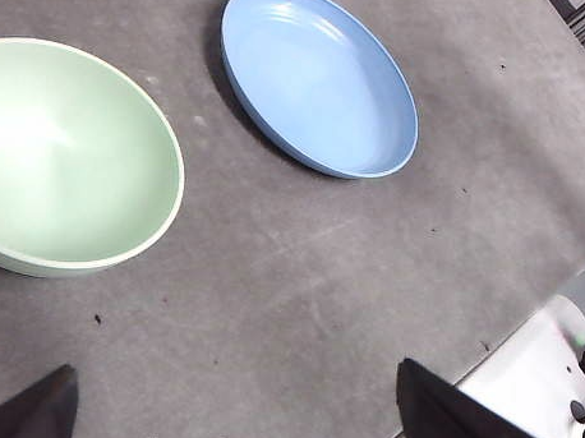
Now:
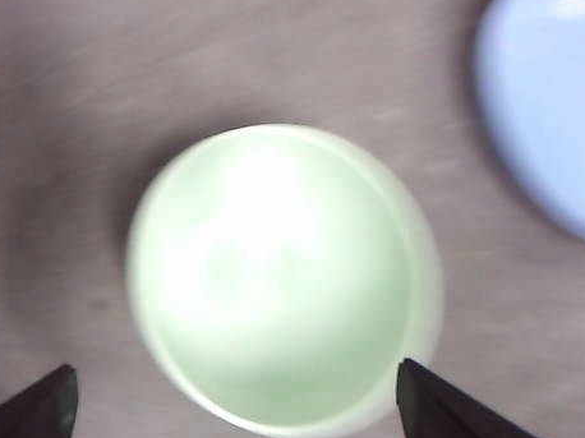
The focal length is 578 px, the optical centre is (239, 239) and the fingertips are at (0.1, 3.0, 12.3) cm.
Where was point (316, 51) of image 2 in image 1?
[86, 25]
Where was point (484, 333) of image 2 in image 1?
[247, 240]
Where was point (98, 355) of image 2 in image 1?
out of view
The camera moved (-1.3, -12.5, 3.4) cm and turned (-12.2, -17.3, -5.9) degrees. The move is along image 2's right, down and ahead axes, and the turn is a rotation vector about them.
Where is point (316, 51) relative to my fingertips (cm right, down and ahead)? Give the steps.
Same point in image 1: (86, 25)
Lens distortion: small
With the camera's turn undone = (86, 25) rotated by (12.2, 17.3, 5.9) degrees = (289, -128)
Parallax in y = -128 - 51 = -179 px
Pixels from centre = -128 - 239 = -367 px
Depth = (focal length × move down - pixels from centre × move ahead) / parallax = (578 × (-12.5) - (-367) × 3.4) / (-179) = (-7225 - (-1247.8)) / (-179) = -5977.2 / (-179) = 33.4 cm
Right of the camera = (x - centre x) × depth / focal length = (316 - 239) × 33.4 / 578 = 4.4 cm
Down from the camera = (y - centre y) × depth / focal length = (51 - 239) × 33.4 / 578 = -10.9 cm
Offset = (right, down, depth) - fingertips = (4.4, -10.9, 33.4) - (0.1, 3.0, 12.3) = (4.3, -13.9, 21.1) cm
Would the fingertips close on that exact spot? no
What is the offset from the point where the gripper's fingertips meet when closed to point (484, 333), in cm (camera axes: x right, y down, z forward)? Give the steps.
Same point in image 1: (247, 240)
Lens distortion: small
With the camera's turn undone = (247, 240) rotated by (12.2, 17.3, 5.9) degrees = (437, 121)
Parallax in y = 121 - 333 = -212 px
Pixels from centre = 121 - 239 = -118 px
Depth = (focal length × move down - pixels from centre × move ahead) / parallax = (578 × (-12.5) - (-118) × 3.4) / (-212) = (-7225 - (-401.2)) / (-212) = -6823.8 / (-212) = 32.2 cm
Right of the camera ≈ 13.5 cm
Down from the camera ≈ 5.2 cm
Offset = (right, down, depth) - fingertips = (13.5, 5.2, 32.2) - (0.1, 3.0, 12.3) = (13.4, 2.2, 19.9) cm
Would the fingertips close on that exact spot? no
